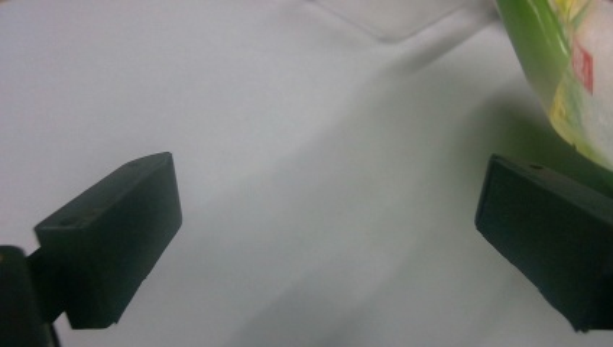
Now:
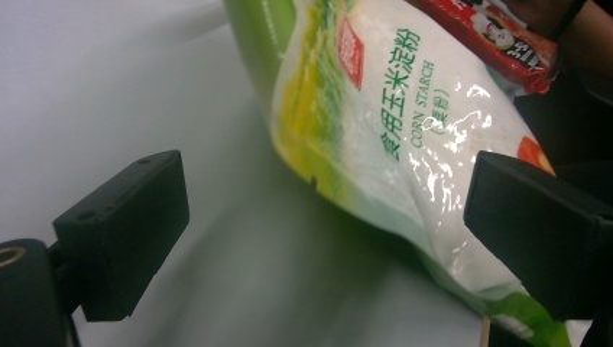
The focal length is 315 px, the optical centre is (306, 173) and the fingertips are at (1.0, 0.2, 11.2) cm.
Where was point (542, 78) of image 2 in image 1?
out of view
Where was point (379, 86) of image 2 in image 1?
[610, 89]
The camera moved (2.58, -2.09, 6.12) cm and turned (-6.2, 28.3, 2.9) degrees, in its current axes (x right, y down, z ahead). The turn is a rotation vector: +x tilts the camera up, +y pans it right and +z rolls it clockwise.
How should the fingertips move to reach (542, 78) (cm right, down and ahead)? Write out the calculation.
Same point in image 1: out of view, so can't triangulate
Depth ≈ 25.2 cm
Right of the camera ≈ 19.1 cm
Down from the camera ≈ -7.7 cm
From the fingertips = (right, down, depth) − fingertips = (19.1, -7.7, 25.2) − (1.0, 0.2, 11.2) = (18.1, -7.9, 14.0) cm
Is that point where the fingertips would close? no
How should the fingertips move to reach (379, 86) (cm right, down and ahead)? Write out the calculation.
Same point in image 1: (610, 89)
Lens distortion: too large to triangulate
Depth ≈ 13.1 cm
Right of the camera = (x − centre x) × depth / focal length = (379 − 306) × 13.1 / 315 = 3.0 cm
Down from the camera = (y − centre y) × depth / focal length = (86 − 173) × 13.1 / 315 = -3.6 cm
From the fingertips = (right, down, depth) − fingertips = (3.0, -3.6, 13.1) − (1.0, 0.2, 11.2) = (2.0, -3.8, 1.9) cm
Is that point where the fingertips would close? no
